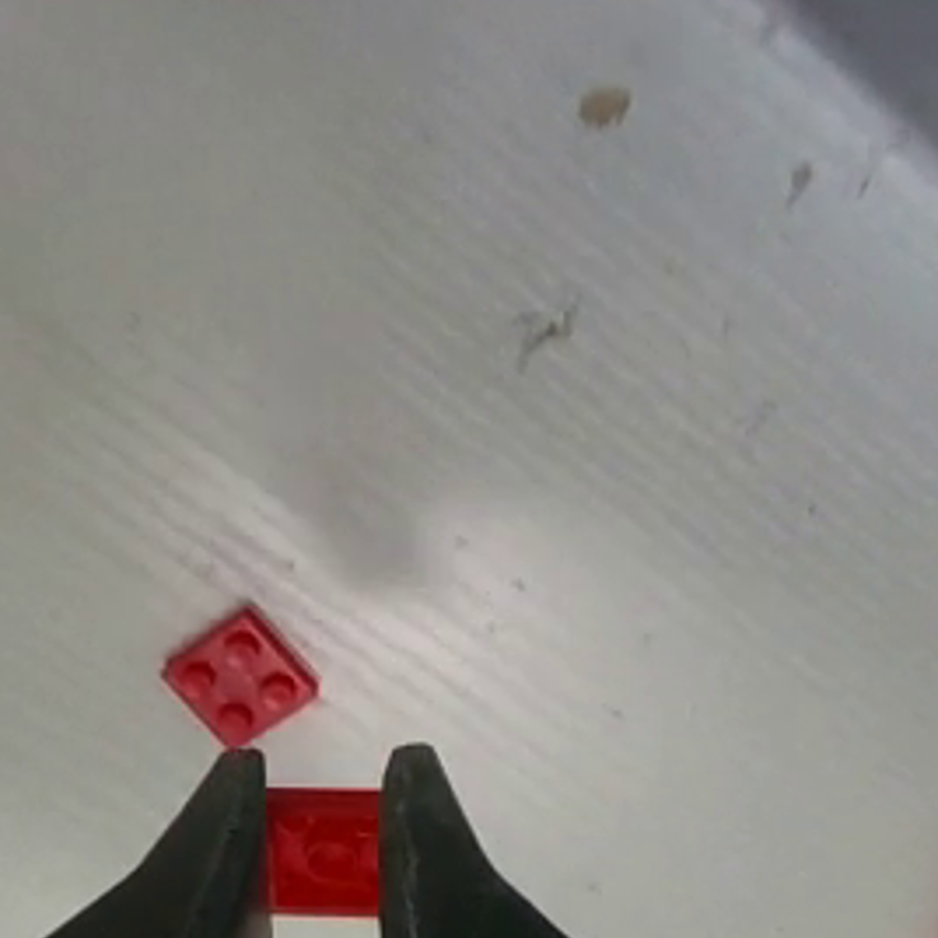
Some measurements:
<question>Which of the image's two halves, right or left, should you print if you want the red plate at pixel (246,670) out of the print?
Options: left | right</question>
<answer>right</answer>
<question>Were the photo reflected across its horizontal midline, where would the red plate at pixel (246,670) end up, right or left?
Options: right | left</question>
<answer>left</answer>
